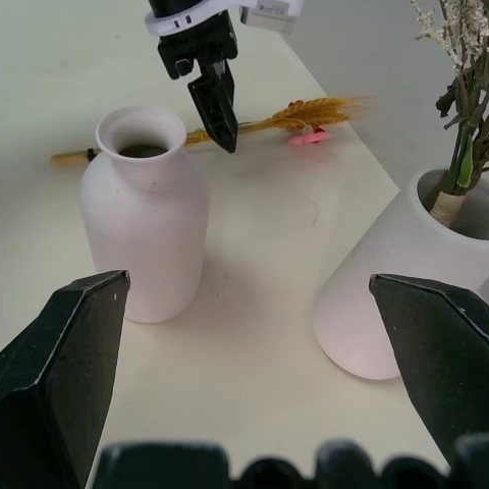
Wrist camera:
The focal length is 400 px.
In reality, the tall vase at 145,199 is 7.0 cm wide.
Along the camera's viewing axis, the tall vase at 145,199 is 20.3 cm out.
